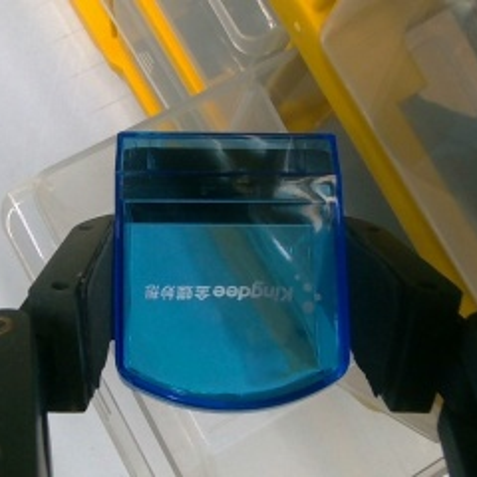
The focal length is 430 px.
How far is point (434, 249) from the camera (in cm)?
10.5
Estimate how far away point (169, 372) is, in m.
0.081
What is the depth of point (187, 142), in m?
0.086
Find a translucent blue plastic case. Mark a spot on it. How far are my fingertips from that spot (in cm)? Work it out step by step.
Where the fingertips would meet: pixel (224, 263), depth ≈ 11.2 cm
Translucent blue plastic case: pixel (233, 311), depth ≈ 8.2 cm
Forward = object depth − fingertip depth = 8.2 − 11.2 = -3.0 cm
Right of the fingertips ≈ -0.1 cm
Down from the fingertips ≈ 0.7 cm
Total distance = √(forward² + right² + down²) = √((-3.0)² + (-0.1)² + 0.7²) = 3.1 cm
